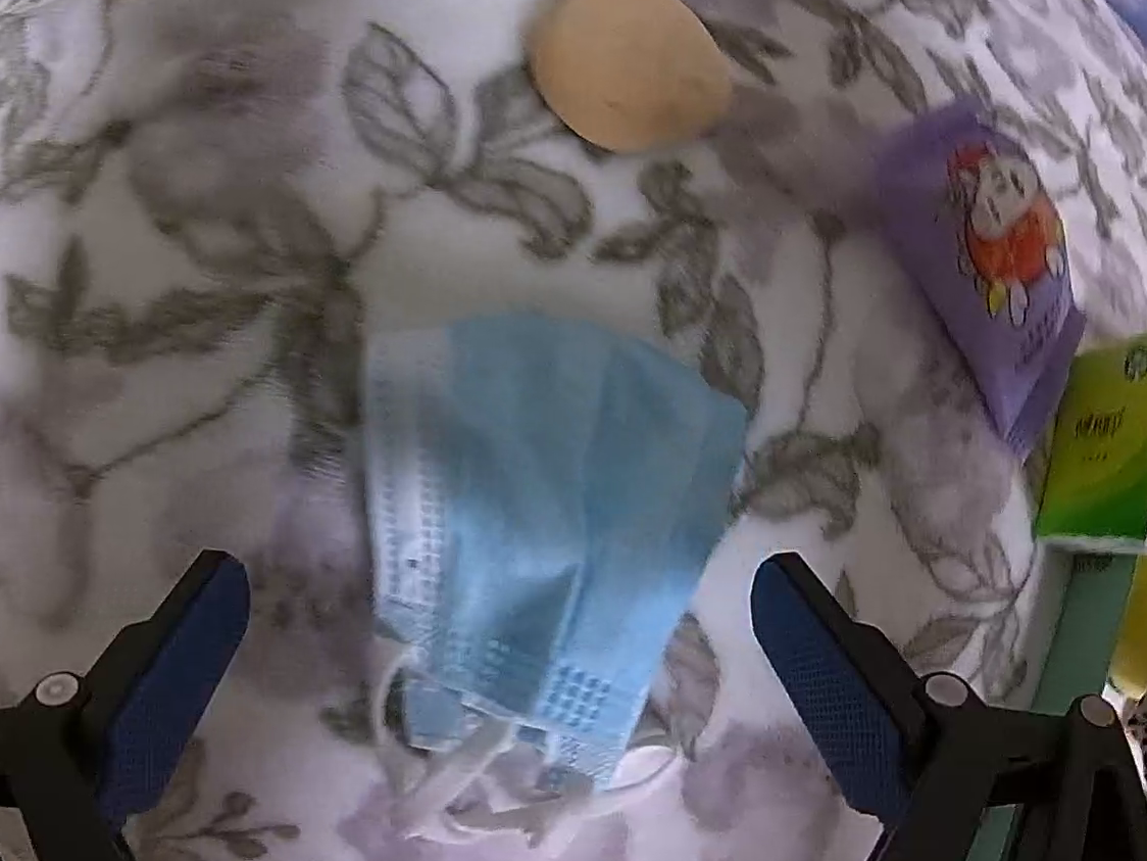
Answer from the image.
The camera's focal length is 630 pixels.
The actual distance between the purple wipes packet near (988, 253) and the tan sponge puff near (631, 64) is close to 11 cm.
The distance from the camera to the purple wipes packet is 12 cm.
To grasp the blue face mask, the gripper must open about 6 cm.
